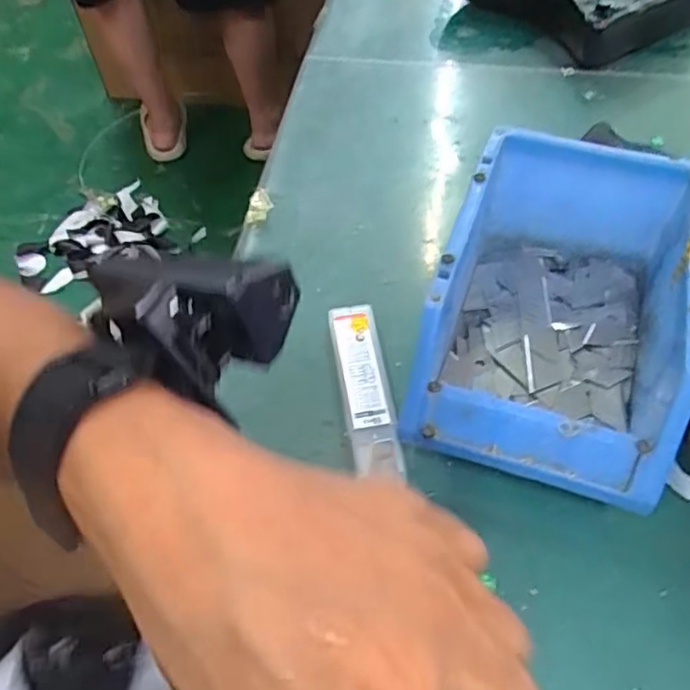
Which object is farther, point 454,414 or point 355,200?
point 355,200

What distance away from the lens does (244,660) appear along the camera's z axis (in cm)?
14.0

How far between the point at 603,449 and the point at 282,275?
164mm

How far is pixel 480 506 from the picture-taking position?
0.299 metres

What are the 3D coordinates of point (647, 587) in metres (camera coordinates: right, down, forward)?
(0.133, 0.107, 0.275)

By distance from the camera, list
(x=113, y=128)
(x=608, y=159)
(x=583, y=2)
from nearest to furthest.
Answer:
(x=608, y=159)
(x=583, y=2)
(x=113, y=128)

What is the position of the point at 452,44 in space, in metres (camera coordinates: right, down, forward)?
(0.093, -0.260, 0.543)

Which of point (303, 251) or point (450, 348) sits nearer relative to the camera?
point (450, 348)

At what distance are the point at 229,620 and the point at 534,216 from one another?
31.2 centimetres

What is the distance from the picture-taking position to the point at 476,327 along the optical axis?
0.357 meters

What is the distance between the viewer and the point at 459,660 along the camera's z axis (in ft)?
0.517

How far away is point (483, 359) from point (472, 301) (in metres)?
0.044

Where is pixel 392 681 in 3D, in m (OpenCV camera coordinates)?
(0.011, 0.077, 0.145)

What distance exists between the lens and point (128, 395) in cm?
17.9

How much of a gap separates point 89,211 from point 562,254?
50.35 inches

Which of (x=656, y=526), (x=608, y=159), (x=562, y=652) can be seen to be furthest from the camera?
(x=608, y=159)

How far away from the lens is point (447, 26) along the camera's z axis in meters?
0.563

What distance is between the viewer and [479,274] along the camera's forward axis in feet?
1.272

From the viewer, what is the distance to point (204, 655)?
0.142 metres

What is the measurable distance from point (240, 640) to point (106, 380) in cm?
8.0

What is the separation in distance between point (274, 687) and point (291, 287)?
11.8 centimetres

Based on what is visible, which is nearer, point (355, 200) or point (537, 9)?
point (355, 200)

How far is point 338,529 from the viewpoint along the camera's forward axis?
6.48 inches
